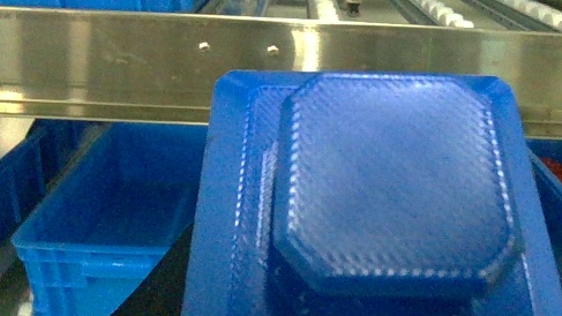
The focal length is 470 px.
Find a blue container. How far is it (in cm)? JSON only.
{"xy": [358, 234], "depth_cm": 6.0}
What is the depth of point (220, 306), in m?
0.060
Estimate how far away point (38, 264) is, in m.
0.675
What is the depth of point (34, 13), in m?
0.357
